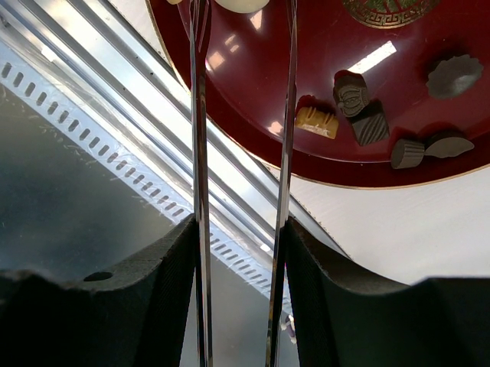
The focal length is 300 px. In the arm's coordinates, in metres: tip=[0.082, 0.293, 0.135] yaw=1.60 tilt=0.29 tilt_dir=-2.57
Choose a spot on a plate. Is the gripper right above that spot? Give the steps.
Plate: at (400, 43)
Where the gripper would land: (265, 120)
Gap right in the picture: about 0.088 m
Gap up in the picture: about 0.062 m
Picture right, in the arm's axes = (cos(yaw), sin(yaw)) = (cos(1.60), sin(1.60)) = (-0.029, 1.000)
Picture up, in the arm's axes = (-sin(yaw), cos(yaw)) = (-1.000, -0.029)
Move = gap right * picture right + gap up * picture up = 0.088 * (-0.029, 1.000) + 0.062 * (-1.000, -0.029) = (-0.065, 0.086) m
New position = tip + move = (0.082, 0.293) + (-0.065, 0.086) = (0.017, 0.379) m
Length of the move = sqrt((-0.065)^2 + 0.086^2) = 0.108 m
Lined up (within 0.02 m)? 0.108 >= 0.02, so no
